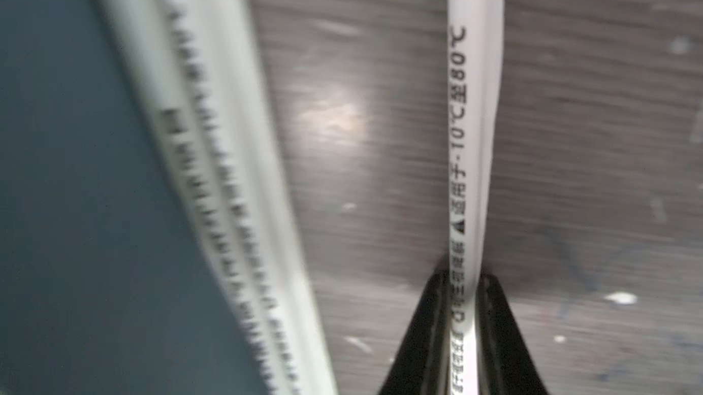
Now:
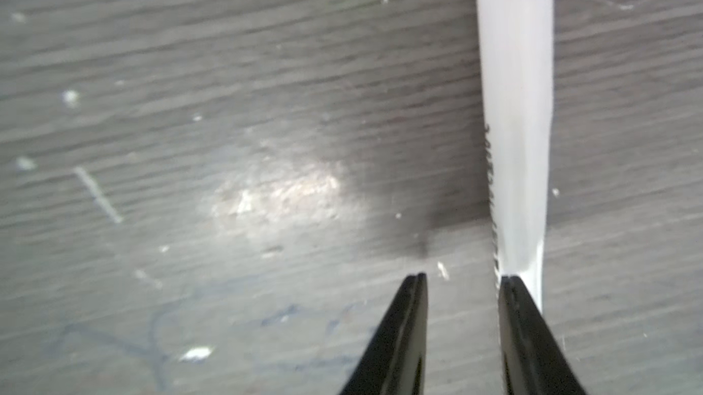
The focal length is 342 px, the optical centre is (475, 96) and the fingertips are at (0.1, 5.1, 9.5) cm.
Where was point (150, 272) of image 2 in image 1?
[666, 204]
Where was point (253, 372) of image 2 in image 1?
[647, 333]
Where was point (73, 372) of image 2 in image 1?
[503, 272]
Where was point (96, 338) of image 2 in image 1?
[555, 248]
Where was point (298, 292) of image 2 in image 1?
out of view
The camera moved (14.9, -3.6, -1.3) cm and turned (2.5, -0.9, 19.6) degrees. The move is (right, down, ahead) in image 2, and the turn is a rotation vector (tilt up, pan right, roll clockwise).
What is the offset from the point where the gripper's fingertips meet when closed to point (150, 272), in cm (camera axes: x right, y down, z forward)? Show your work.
In image 1: (666, 204)
Lens distortion: small
With the camera's turn undone = (666, 204) rotated by (-2.5, 0.9, -19.6) degrees = (703, 148)
Disparity in x = 703 − 150 = 553 px
Pixels from centre = 703 − 475 = 228 px
Depth = (focal length × move right − pixels from centre × move ahead) / disparity = (342 × 14.9 − 228 × (-1.3)) / 553 = (5095.8 − (-296.4)) / 553 = 5392.2 / 553 = 9.8 cm
Right of the camera ≈ -9.3 cm
Down from the camera ≈ 4.7 cm
From the fingertips = (right, down, depth) − fingertips = (-9.3, 4.7, 9.8) − (0.1, 5.1, 9.5) = (-9.4, -0.4, 0.3) cm
Between the fingers? no
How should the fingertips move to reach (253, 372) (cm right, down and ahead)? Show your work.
In image 1: (647, 333)
Lens distortion: small
With the camera's turn undone = (647, 333) rotated by (-2.5, 0.9, -19.6) degrees = (734, 282)
Disparity in x = 734 − 253 = 481 px
Pixels from centre = 734 − 475 = 259 px
Depth = (focal length × move right − pixels from centre × move ahead) / disparity = (342 × 14.9 − 259 × (-1.3)) / 481 = (5095.8 − (-336.7)) / 481 = 5432.5 / 481 = 11.3 cm
Right of the camera ≈ -7.3 cm
Down from the camera ≈ 8.5 cm
From the fingertips = (right, down, depth) − fingertips = (-7.3, 8.5, 11.3) − (0.1, 5.1, 9.5) = (-7.4, 3.4, 1.8) cm
Between the fingers? no
